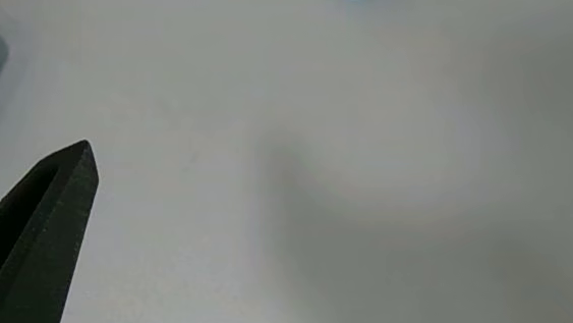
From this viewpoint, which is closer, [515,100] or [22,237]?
[22,237]

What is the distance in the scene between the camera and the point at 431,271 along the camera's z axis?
206 mm

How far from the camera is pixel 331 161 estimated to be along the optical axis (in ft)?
0.716

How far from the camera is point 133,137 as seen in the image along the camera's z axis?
23.0 centimetres

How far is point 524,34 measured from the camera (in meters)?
0.217

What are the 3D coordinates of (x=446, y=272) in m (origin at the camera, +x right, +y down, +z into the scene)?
(0.050, 0.035, 0.206)

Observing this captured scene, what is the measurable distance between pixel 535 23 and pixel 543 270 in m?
0.080

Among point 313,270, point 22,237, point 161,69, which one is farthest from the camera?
point 161,69

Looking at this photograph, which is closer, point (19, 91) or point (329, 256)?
point (329, 256)

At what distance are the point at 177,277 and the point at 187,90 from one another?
6.4cm

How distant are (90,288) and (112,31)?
91mm

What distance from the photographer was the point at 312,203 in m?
0.216

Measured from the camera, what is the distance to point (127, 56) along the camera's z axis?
0.775ft

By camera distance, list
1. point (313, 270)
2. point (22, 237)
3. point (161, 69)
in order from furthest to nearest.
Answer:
1. point (161, 69)
2. point (313, 270)
3. point (22, 237)

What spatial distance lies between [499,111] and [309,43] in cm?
6.7

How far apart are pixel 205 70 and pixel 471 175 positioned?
9.6 cm

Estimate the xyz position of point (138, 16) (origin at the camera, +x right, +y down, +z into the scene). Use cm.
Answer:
(-5.2, -5.1, 23.9)

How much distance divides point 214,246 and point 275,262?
0.021m

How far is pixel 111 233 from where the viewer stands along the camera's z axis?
0.225m

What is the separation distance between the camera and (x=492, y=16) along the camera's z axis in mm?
220

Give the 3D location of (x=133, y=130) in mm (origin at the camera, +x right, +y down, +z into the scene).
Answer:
(-53, -10, 230)

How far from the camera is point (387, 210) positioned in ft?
0.696
